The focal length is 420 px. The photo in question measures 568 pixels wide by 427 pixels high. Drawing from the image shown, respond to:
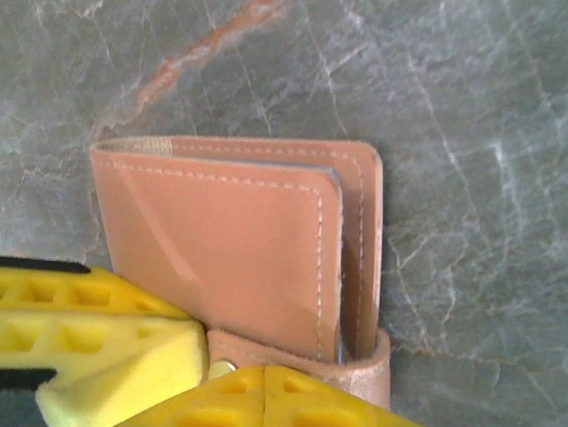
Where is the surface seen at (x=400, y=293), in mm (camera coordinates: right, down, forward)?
(26, 18, 94)

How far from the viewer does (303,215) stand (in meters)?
0.080

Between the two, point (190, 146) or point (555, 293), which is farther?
point (190, 146)

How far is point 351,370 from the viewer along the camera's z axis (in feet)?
0.280

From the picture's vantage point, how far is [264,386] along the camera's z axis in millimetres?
78

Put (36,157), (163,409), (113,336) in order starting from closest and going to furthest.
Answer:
1. (163,409)
2. (113,336)
3. (36,157)

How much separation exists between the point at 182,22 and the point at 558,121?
84mm

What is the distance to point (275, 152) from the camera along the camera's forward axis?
9.5cm

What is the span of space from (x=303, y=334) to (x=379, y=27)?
62 mm

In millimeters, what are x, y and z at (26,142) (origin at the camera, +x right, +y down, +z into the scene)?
(-98, -27, 158)

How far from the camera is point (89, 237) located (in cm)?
15.3

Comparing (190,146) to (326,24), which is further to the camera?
(190,146)

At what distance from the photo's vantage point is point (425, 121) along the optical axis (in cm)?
8.2

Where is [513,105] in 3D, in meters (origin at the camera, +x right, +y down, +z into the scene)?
(0.039, -0.018, 0.073)

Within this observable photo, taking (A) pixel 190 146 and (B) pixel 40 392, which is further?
(A) pixel 190 146

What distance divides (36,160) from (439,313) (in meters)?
0.150

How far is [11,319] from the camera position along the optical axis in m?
0.088

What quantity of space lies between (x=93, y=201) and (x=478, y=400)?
12.9cm

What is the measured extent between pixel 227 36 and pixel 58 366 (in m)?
0.079

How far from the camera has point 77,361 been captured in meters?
0.080

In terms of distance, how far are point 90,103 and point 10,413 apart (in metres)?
0.093

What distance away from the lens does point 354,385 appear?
0.086 meters

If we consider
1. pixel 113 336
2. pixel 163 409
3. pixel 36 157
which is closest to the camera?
pixel 163 409
